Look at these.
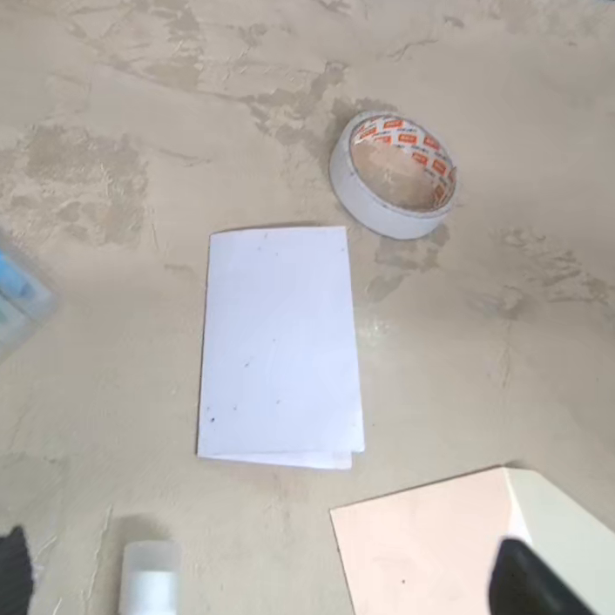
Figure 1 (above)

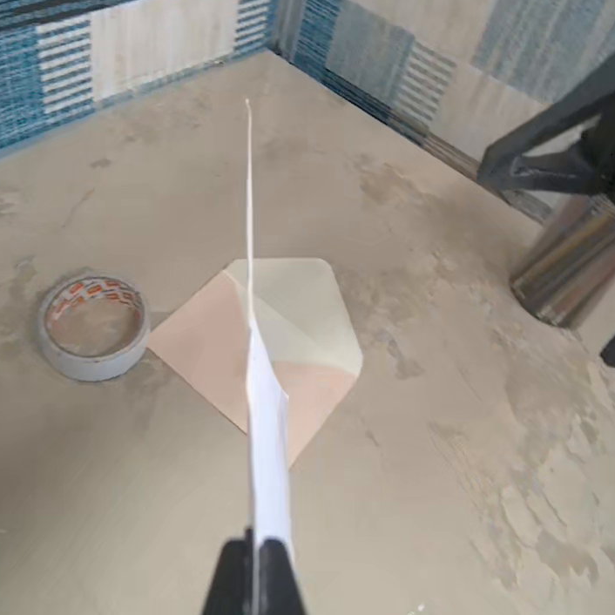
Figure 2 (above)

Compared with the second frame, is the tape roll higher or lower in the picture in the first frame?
higher
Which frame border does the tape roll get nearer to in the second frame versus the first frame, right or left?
left
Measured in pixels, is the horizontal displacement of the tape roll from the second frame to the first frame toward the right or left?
right
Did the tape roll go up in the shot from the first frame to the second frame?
no
